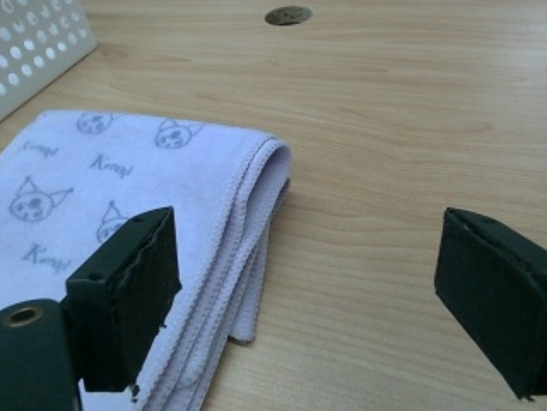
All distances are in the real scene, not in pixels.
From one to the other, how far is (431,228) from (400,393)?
8.3cm

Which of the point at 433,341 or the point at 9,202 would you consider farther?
the point at 9,202

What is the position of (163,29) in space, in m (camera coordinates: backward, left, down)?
(-0.397, 0.118, -0.189)

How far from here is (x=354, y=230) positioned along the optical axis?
193 mm

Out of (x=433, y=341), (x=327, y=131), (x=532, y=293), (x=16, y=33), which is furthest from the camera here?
(x=16, y=33)

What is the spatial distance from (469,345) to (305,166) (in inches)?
5.06

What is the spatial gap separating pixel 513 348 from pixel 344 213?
0.437ft

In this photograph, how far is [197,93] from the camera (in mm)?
301

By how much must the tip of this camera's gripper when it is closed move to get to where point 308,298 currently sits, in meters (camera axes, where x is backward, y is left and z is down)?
(-0.058, -0.007, 0.036)

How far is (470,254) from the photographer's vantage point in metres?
0.082

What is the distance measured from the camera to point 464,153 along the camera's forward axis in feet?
0.727

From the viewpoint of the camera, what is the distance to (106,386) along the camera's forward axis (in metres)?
0.069

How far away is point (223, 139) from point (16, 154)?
0.397 feet

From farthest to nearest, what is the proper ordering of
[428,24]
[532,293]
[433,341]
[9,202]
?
[428,24] > [9,202] > [433,341] > [532,293]

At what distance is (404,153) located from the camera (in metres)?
0.228

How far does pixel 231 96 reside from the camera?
0.293 metres

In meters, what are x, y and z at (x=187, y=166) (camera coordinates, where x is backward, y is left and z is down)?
(-0.186, 0.043, -0.019)

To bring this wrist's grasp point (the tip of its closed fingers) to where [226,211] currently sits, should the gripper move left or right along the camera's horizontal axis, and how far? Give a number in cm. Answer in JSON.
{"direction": "left", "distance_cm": 3.0}

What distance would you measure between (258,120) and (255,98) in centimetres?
3.0

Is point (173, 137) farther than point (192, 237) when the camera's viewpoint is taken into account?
Yes

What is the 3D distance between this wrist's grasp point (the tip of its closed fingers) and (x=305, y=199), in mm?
100

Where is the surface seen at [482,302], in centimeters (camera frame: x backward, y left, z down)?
(-7.9, -4.5, 2.1)

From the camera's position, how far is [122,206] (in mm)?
183

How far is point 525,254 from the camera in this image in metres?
0.071

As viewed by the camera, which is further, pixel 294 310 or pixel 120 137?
pixel 120 137

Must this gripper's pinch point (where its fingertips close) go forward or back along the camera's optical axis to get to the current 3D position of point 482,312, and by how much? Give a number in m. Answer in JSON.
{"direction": "back", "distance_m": 0.033}

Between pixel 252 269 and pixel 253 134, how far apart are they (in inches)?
2.66
